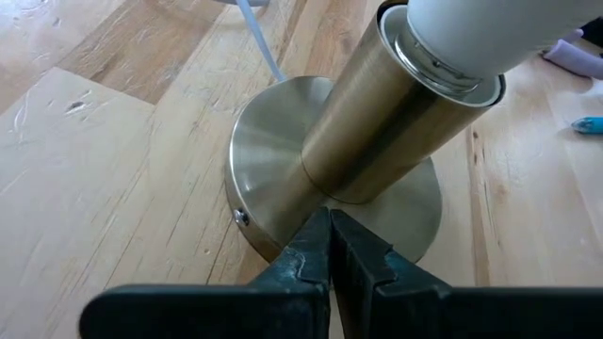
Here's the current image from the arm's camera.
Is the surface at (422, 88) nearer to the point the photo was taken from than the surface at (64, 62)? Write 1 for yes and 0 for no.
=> 1
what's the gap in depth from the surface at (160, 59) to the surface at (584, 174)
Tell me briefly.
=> About 7.5 centimeters further away.
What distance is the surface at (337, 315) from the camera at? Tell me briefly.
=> About 11.6 centimeters from the camera.
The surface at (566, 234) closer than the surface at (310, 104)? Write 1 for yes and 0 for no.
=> 0
